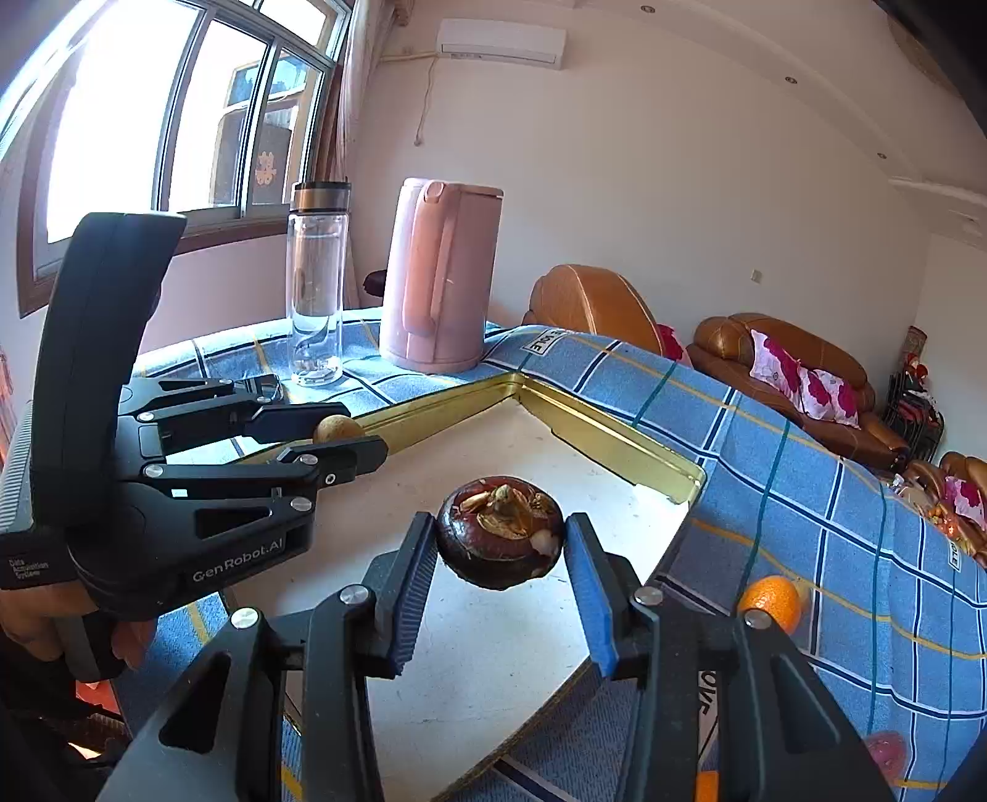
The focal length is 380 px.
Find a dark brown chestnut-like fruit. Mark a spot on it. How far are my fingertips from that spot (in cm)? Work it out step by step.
Where the fingertips would meet: pixel (501, 529), depth ~ 12.9 cm
Dark brown chestnut-like fruit: pixel (501, 530), depth ~ 10.6 cm
Ahead = object depth - fingertip depth = 10.6 - 12.9 = -2.3 cm
Right of the fingertips ~ 0.0 cm
Down from the fingertips ~ -0.6 cm
Distance = sqrt(ahead**2 + right**2 + down**2) = sqrt((-2.3)**2 + 0.0**2 + (-0.6)**2) = 2.4 cm
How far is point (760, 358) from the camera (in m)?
1.93
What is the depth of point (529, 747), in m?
0.12
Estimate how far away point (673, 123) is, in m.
1.71
